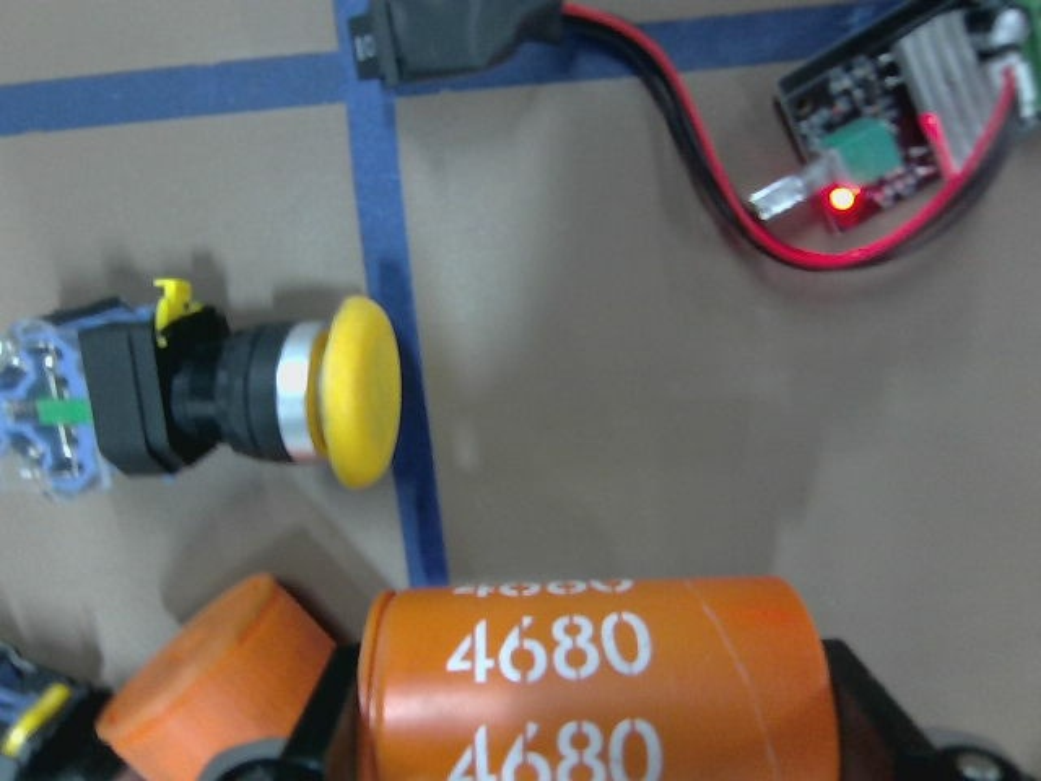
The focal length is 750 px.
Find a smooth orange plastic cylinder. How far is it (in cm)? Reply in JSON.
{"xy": [573, 679], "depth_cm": 11.8}
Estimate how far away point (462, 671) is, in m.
0.120
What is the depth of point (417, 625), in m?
0.127
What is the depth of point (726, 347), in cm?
17.3
